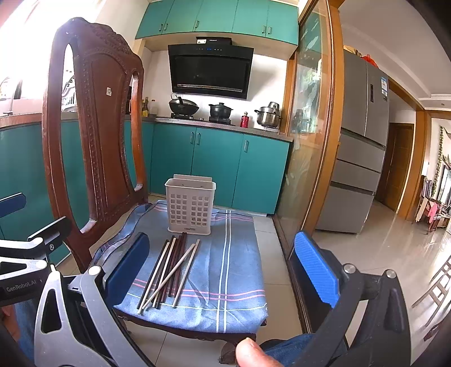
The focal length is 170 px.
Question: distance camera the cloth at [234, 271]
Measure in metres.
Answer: Approximately 0.381 m.

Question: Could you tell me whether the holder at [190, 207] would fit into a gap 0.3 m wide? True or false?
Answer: True.

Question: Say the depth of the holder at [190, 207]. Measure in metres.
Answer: Approximately 0.499 m.

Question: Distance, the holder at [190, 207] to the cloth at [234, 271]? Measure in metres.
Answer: Approximately 0.220 m.

